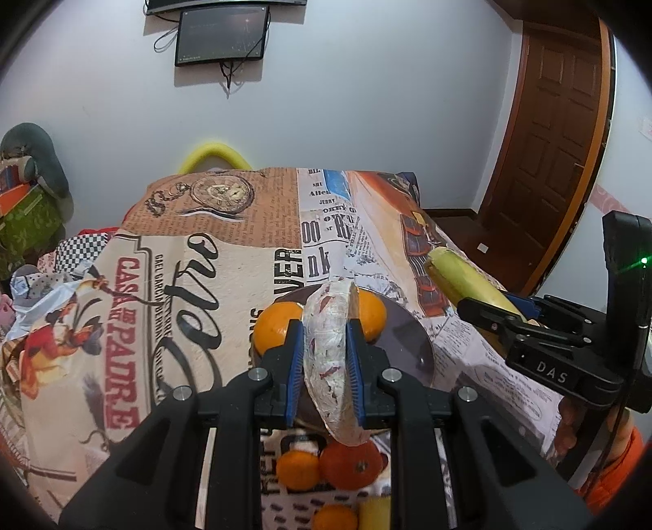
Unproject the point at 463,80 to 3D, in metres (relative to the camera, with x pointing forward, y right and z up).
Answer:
(1.178, 0.932, 1.244)

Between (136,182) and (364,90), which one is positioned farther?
(364,90)

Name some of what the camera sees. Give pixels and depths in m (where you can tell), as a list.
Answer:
- dark round plate [407, 345]: 0.267 m
- red tomato [350, 464]: 0.132 m
- plastic-wrapped fruit wedge [331, 366]: 0.108 m
- brown door [558, 122]

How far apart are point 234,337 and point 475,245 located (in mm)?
1914

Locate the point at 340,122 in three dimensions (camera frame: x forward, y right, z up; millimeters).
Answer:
(1185, 74, 744)

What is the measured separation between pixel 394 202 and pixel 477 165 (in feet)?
5.898

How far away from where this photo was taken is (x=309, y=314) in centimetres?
12.4

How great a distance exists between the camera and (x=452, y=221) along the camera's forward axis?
1927 mm

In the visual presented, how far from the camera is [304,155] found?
49.07 inches

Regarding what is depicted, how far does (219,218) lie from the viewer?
395 millimetres

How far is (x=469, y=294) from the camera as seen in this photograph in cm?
17.1

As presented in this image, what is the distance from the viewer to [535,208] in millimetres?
1406

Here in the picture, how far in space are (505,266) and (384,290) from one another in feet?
5.677

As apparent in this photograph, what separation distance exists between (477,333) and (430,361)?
4.21 inches

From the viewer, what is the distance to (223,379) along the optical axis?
210mm

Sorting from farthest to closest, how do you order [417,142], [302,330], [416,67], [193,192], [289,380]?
[417,142], [416,67], [193,192], [302,330], [289,380]

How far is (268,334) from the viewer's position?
20.9 centimetres

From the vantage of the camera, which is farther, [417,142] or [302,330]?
[417,142]
